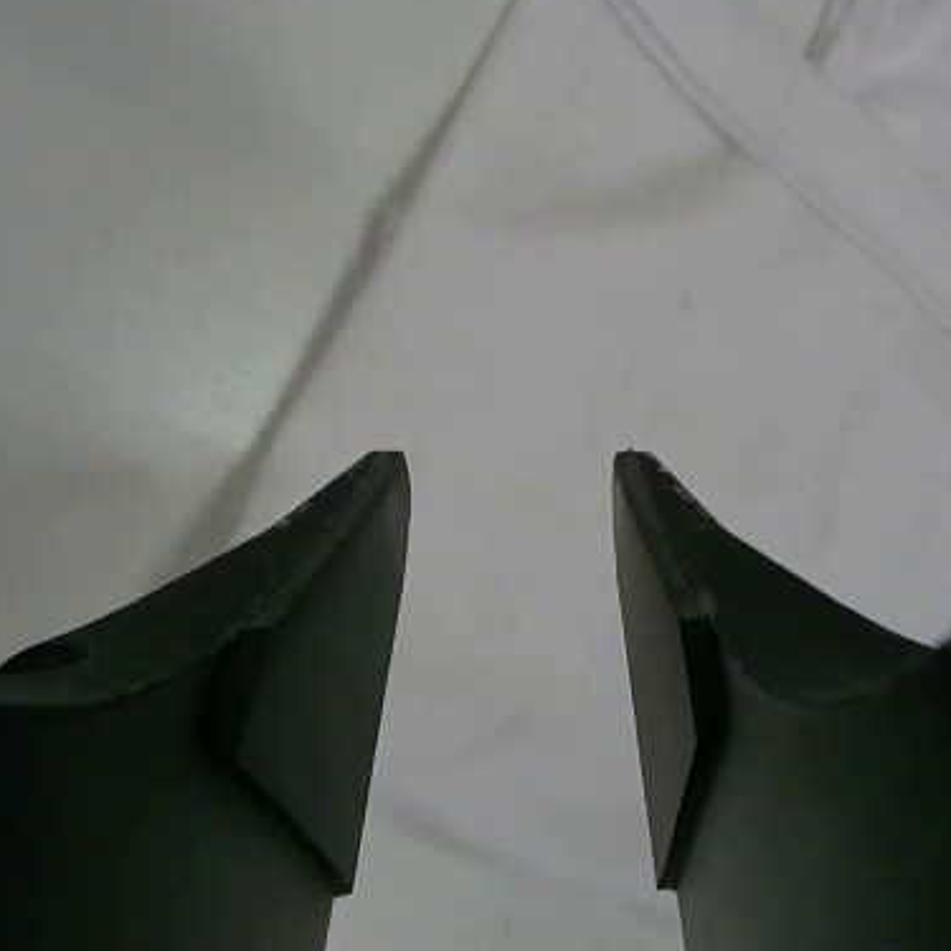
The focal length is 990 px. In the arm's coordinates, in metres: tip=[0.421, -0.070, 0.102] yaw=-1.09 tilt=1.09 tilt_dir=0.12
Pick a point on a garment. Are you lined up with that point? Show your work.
Garment: pixel (660, 247)
Where the gripper would land, going straight down: (294, 471)
Gap right in the picture ≈ 0.106 m
Gap up in the picture ≈ 0.062 m
Picture right, in the arm's axes = (cos(yaw), sin(yaw)) = (cos(-1.09), sin(-1.09)) = (0.462, -0.887)
Picture up, in the arm's axes = (-sin(yaw), cos(yaw)) = (0.887, 0.462)
Move = gap right * picture right + gap up * picture up = 0.106 * (0.462, -0.887) + 0.062 * (0.887, 0.462) = (0.104, -0.065) m
Goal = tip + move = (0.421, -0.070) + (0.104, -0.065) = (0.525, -0.135) m
Length of the move = sqrt(0.104^2 + (-0.065)^2) = 0.123 m
Lined up (within 0.02 m)? 0.123 >= 0.02, so no
